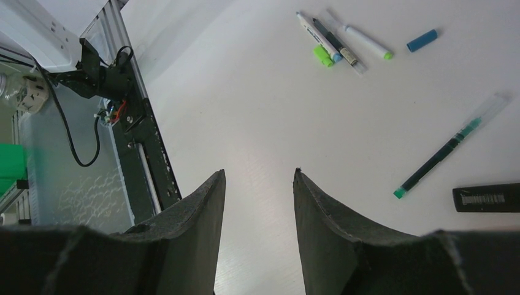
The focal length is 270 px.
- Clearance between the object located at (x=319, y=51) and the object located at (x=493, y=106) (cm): 16.9
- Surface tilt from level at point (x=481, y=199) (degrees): 7
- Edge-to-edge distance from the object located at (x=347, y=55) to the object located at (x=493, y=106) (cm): 12.8
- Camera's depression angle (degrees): 59
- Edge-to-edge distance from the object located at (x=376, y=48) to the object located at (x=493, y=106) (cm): 11.1
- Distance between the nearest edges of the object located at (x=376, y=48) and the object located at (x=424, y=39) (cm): 1.7
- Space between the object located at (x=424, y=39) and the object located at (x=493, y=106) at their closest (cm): 8.9
